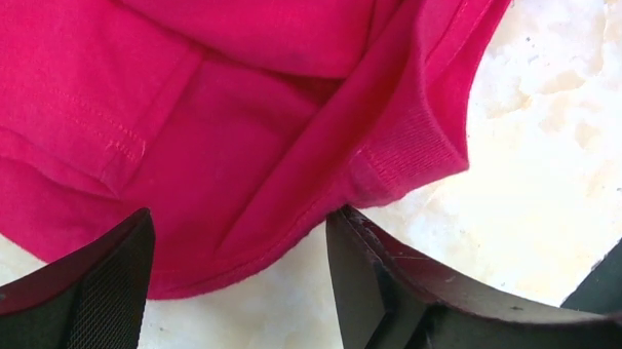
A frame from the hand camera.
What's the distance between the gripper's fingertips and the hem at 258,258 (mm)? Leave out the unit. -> 14
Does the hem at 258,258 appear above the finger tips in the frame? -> no
